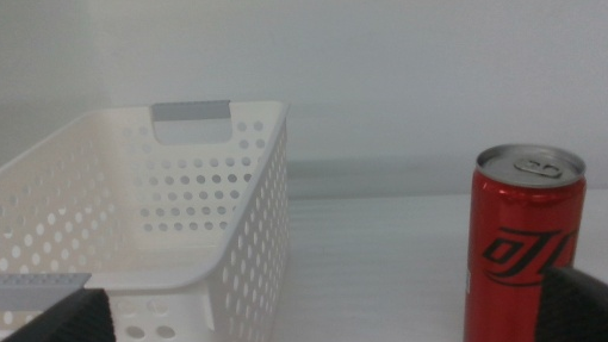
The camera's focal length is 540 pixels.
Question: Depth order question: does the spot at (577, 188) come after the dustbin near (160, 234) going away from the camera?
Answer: no

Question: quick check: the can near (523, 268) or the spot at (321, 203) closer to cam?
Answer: the can near (523, 268)

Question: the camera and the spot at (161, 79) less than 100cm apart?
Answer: yes

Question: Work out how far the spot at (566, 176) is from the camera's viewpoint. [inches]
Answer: 10.7in

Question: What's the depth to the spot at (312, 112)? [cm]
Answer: 60.6cm

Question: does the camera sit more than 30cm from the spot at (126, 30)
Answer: yes

